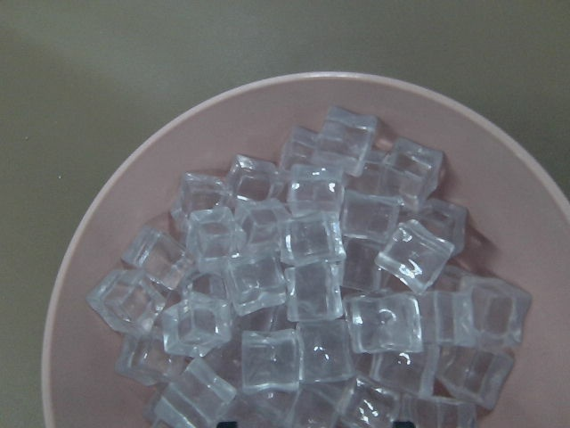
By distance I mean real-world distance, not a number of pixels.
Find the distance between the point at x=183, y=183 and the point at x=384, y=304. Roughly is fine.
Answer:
As the crow flies, the point at x=183, y=183 to the point at x=384, y=304 is 11 centimeters.
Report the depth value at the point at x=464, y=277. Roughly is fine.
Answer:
The estimated depth of the point at x=464, y=277 from the camera is 17 centimeters.
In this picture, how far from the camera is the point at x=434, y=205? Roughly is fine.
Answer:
The image puts the point at x=434, y=205 at a depth of 18 centimeters.
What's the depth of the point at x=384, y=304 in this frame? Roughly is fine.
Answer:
The point at x=384, y=304 appears at a camera distance of 17 centimeters.
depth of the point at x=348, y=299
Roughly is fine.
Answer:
Along the camera's viewing axis, the point at x=348, y=299 is 18 centimeters out.
